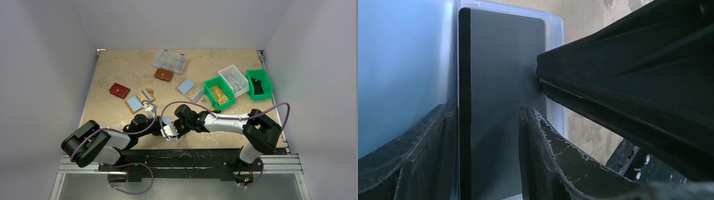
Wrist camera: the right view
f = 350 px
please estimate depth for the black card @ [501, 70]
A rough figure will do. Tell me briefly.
0.16 m.
